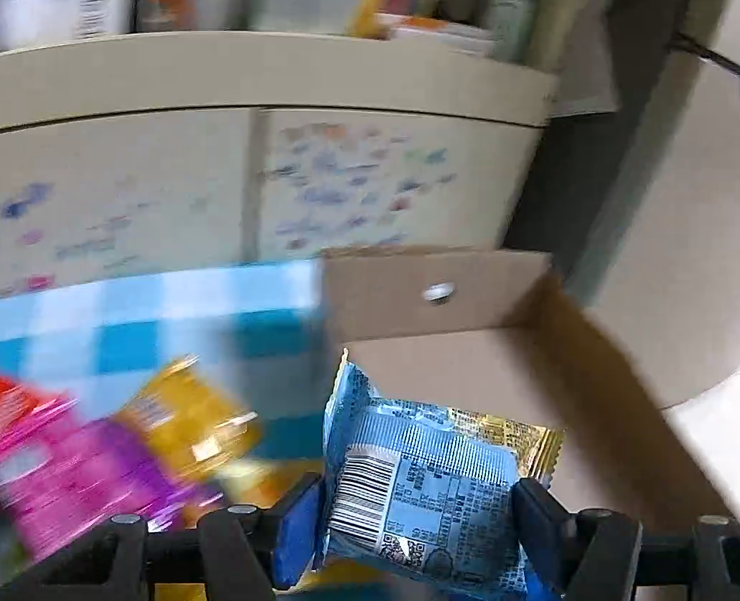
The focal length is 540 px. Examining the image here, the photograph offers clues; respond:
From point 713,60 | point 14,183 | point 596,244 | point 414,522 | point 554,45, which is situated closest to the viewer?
point 414,522

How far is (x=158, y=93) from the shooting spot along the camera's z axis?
0.347 metres

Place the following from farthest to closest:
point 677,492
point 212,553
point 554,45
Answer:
point 554,45 > point 677,492 > point 212,553

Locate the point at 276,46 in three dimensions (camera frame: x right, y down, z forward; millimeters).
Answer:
(-71, -188, 358)

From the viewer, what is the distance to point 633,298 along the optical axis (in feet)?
1.784

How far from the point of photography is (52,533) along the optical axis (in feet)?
0.628

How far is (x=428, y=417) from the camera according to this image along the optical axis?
14.8 cm

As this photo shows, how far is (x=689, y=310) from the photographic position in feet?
2.010

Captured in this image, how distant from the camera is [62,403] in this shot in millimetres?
254

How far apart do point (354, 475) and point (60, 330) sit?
330mm

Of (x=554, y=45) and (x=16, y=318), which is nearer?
(x=16, y=318)

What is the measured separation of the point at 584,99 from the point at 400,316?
1.036 feet

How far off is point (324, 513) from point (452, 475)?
3.6cm

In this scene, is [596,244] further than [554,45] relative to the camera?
Yes

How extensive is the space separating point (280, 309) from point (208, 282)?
69mm

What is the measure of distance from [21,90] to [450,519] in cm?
38.1

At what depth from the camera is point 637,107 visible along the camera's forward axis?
1.498 ft

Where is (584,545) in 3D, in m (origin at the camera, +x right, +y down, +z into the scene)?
(0.043, 0.049, 0.092)

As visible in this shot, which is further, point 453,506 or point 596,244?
point 596,244

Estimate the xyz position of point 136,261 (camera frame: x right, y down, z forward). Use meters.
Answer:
(-0.197, -0.037, 0.422)

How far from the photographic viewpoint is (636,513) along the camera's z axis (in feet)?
0.974

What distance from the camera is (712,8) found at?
34.4 cm

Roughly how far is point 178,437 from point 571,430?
0.864ft
